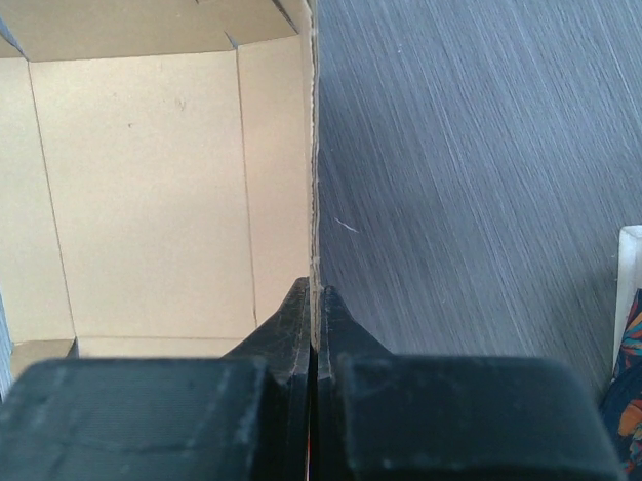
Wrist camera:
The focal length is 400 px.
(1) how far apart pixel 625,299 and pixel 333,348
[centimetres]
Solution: 37.0 cm
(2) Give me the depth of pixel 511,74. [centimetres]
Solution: 37.2 cm
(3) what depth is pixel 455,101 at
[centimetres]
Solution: 37.5 cm
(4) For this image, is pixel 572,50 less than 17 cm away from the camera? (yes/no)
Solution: no
